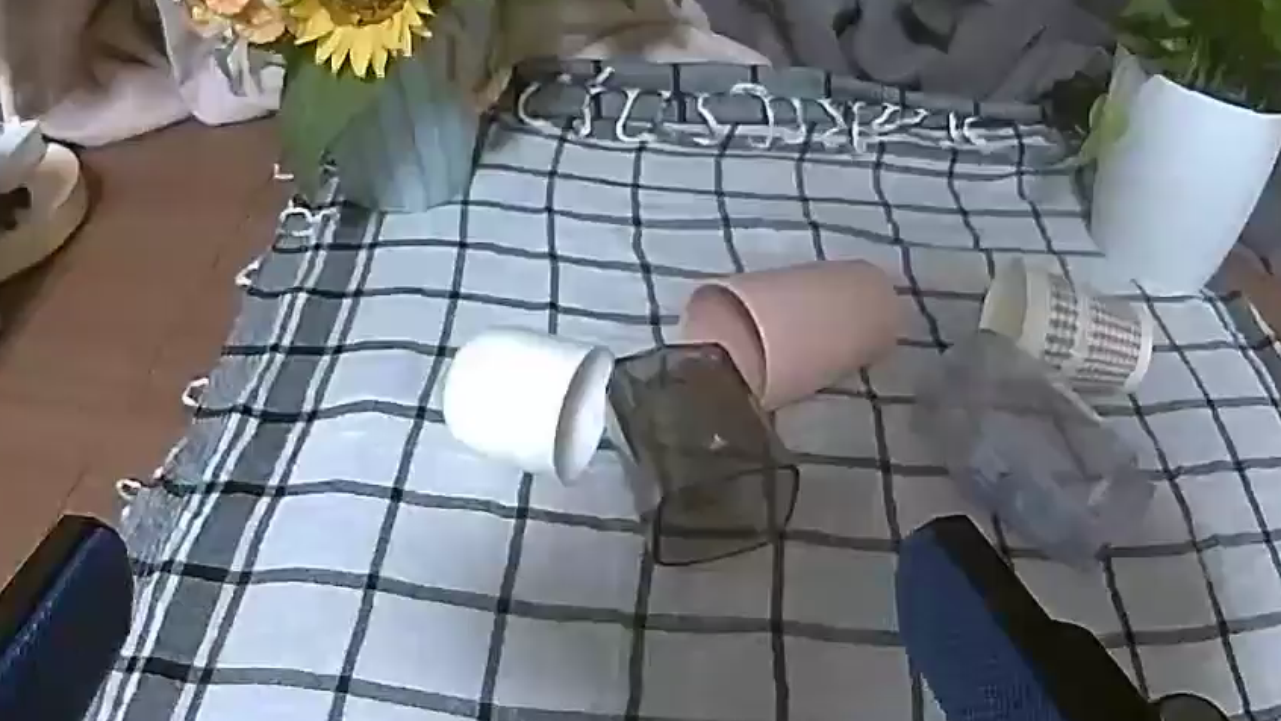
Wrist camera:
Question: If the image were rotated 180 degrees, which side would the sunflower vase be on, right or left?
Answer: right

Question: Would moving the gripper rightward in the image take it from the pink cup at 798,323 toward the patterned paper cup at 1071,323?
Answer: yes

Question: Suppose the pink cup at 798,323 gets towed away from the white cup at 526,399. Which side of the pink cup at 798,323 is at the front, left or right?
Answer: right

